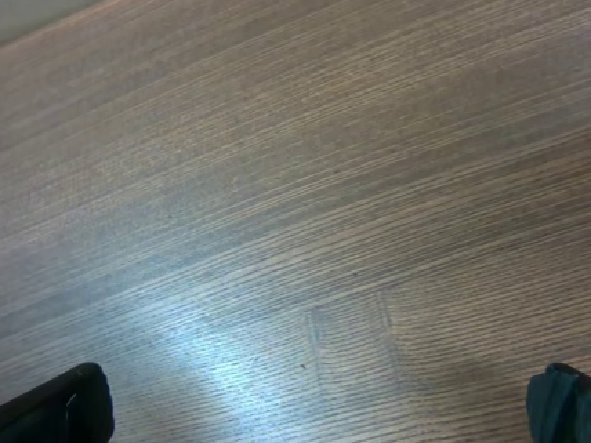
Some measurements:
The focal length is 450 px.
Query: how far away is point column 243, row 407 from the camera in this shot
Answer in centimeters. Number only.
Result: 21.9
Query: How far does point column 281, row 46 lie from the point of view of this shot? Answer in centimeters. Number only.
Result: 28.9
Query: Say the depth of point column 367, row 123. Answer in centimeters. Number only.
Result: 24.9
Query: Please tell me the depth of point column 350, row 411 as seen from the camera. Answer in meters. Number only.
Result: 0.201
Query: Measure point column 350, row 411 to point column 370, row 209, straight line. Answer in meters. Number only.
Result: 0.099
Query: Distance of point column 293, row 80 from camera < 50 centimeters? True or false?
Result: true
